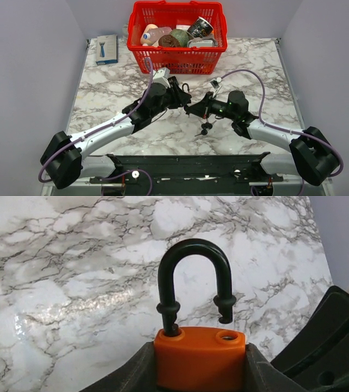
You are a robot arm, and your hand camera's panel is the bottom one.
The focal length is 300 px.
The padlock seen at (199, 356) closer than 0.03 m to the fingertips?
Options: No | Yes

Yes

